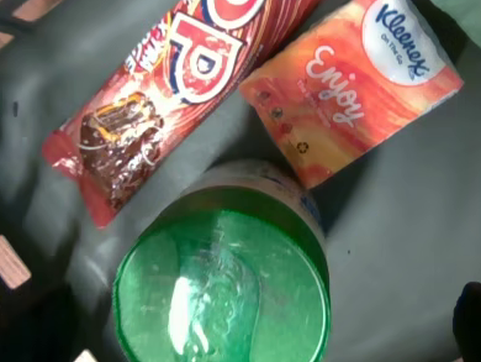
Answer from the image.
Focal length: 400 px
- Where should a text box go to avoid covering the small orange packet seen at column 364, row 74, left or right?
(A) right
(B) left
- B
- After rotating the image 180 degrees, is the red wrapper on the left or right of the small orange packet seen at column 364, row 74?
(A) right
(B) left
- A
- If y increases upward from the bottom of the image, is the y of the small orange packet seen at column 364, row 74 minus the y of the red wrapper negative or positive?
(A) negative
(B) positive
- A
